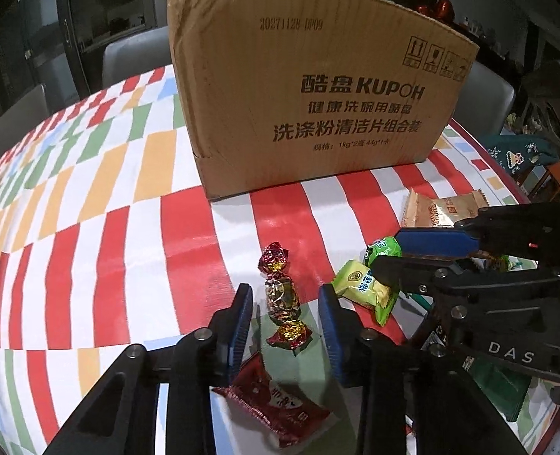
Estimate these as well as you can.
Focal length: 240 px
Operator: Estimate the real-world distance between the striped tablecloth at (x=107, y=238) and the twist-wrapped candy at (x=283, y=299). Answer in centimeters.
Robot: Around 15.3 centimeters, point to point.
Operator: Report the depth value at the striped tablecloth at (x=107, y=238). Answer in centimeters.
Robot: I'd estimate 15.9 centimeters.
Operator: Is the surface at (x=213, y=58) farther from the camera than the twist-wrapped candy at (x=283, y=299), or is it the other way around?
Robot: The farther one is the twist-wrapped candy at (x=283, y=299).
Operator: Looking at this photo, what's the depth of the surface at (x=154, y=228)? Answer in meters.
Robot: Roughly 0.166 meters from the viewpoint.
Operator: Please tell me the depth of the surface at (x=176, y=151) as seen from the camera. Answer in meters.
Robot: Depth: 0.219 meters.
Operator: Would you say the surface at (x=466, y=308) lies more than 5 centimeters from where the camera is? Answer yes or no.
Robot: yes
